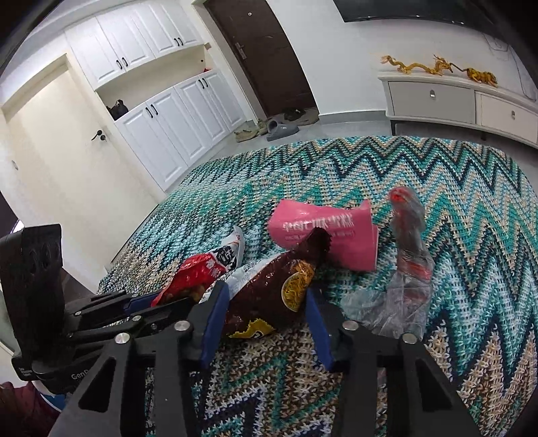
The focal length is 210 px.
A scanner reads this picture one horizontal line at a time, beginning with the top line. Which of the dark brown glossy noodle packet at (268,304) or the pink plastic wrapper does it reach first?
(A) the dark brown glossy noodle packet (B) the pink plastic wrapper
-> B
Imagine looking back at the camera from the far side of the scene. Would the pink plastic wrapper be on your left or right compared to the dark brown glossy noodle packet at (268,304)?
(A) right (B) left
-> B
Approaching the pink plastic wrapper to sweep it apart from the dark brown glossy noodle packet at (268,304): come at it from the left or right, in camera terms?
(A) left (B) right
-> A
